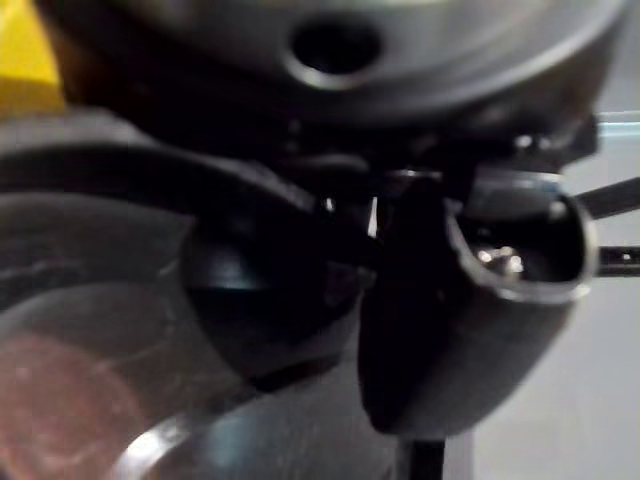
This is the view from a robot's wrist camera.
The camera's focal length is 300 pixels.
closest to cam between point column 153, row 255 and point column 357, row 447?
Answer: Point column 153, row 255.
Which is closer to the camera if you compare point column 170, row 365 and point column 562, row 77?
Answer: Point column 562, row 77.
Measure point column 161, row 235 to point column 102, row 436, straight line. No need to be exact.
Answer: About 44 mm.
Let me know whether point column 161, row 235 is farther from the camera than 30 mm. Yes or no?
Answer: Yes.
I'd like to know the distance between point column 357, row 447 and point column 467, row 246. No need to be exact.
Answer: About 112 mm.
